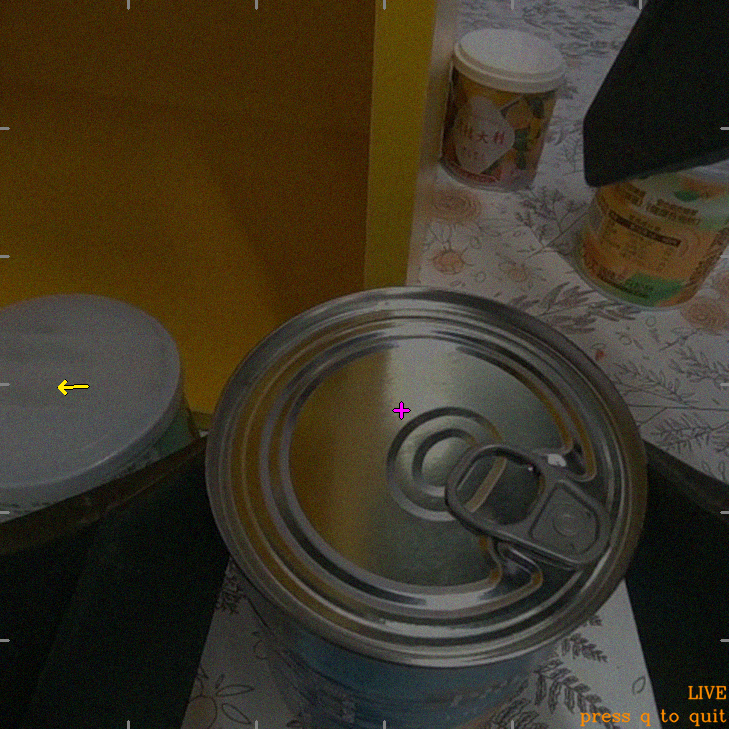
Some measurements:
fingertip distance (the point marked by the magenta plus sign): 1.2 inches.
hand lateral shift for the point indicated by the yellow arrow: Left 3.9 inches.
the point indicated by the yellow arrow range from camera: 6.4 inches.
